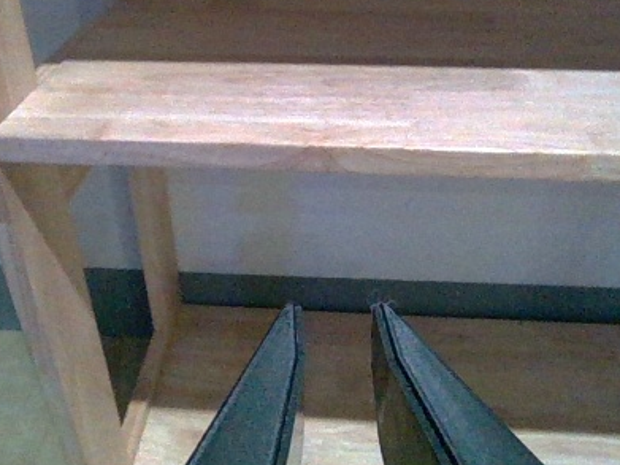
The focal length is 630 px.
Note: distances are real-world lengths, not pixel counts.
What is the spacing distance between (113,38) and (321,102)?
18.1 cm

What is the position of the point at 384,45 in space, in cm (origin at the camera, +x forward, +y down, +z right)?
(43.0, -12.9, 5.1)

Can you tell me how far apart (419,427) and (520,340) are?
70.9 centimetres

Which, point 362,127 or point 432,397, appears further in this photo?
point 362,127

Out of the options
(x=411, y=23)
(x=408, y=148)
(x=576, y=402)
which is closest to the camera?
(x=408, y=148)

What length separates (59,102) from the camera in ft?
1.154

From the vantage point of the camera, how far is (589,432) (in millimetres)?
653

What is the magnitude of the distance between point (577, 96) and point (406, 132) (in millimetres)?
114

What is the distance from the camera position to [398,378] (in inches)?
3.31

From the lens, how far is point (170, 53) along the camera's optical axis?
0.414 meters

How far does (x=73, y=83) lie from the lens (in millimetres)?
373

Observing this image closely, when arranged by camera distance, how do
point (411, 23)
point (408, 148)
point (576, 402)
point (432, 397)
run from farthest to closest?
point (576, 402), point (411, 23), point (408, 148), point (432, 397)

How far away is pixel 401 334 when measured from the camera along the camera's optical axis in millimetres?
90

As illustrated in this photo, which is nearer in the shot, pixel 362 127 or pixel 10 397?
pixel 362 127

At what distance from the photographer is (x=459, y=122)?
1.101 feet

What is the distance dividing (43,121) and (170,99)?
0.071 metres

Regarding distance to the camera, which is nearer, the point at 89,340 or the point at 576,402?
the point at 89,340

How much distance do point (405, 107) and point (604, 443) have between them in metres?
0.466

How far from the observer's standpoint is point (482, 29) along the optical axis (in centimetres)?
45.6

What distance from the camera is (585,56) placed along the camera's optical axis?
1.361 ft

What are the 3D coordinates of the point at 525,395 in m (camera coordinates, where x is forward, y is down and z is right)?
(0.684, 0.170, 0.225)

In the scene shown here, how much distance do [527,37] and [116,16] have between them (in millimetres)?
309

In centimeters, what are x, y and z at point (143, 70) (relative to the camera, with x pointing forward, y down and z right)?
(39.1, -10.3, -10.6)
